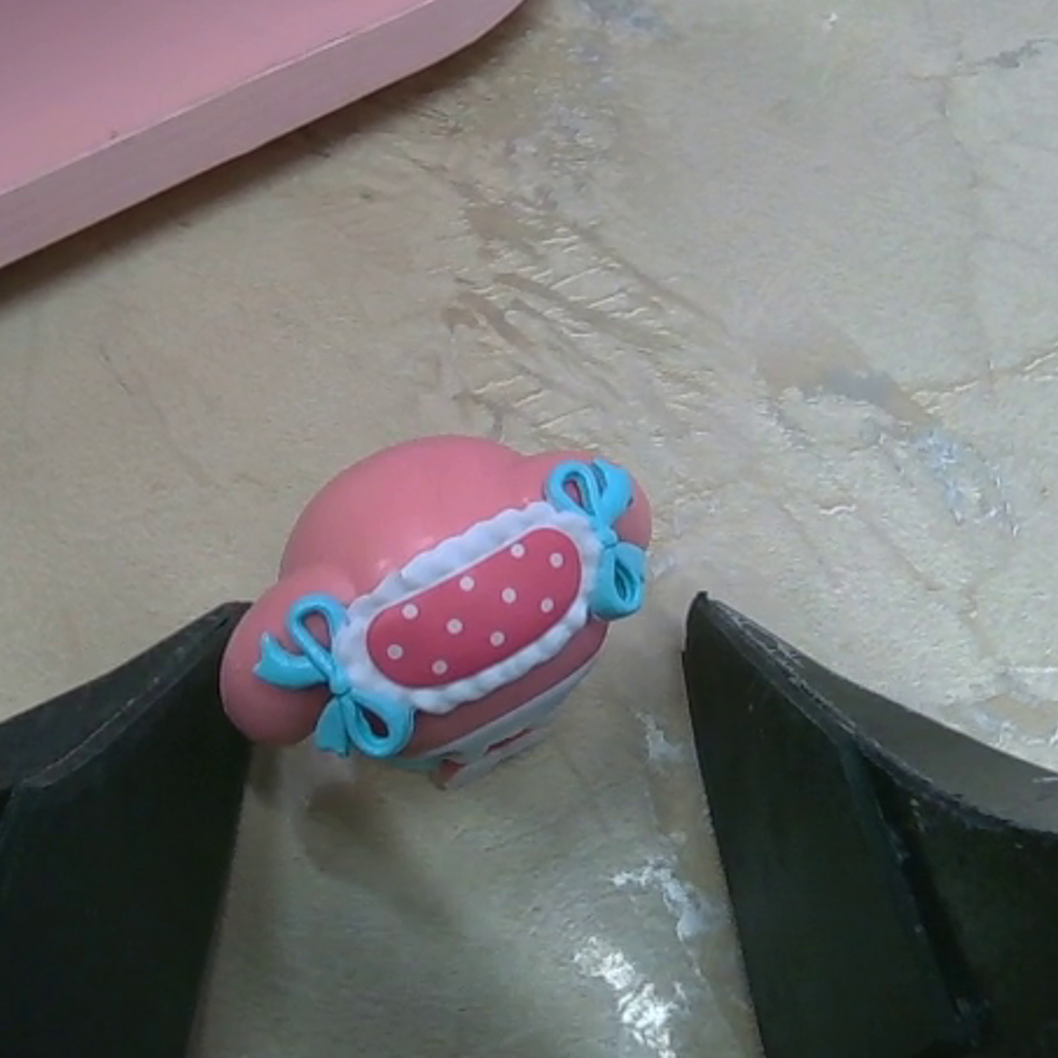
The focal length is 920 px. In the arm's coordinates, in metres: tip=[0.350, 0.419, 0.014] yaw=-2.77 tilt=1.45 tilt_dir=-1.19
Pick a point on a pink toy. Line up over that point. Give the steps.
Pink toy: at (461, 573)
Where the gripper would land: (467, 622)
Error right in the image: about 0.002 m
Error up in the image: about -0.017 m, after correcting for the viewing angle (in raw pixels, the point is above the landing spot)
Image right, in the arm's axes = (cos(yaw), sin(yaw)) = (cos(-2.77), sin(-2.77)) = (-0.932, -0.363)
Image up, in the arm's axes = (-sin(yaw), cos(yaw)) = (0.363, -0.932)
Move = error right * image right + error up * image up = 0.002 * (-0.932, -0.363) + (-0.017) * (0.363, -0.932) = (-0.008, 0.015) m
Goal = tip + move = (0.350, 0.419) + (-0.008, 0.015) = (0.342, 0.434) m
Distance to move = sqrt((-0.008)^2 + 0.015^2) = 0.017 m
Already lined up (within 0.02 m)? 0.017 < 0.02, so yes
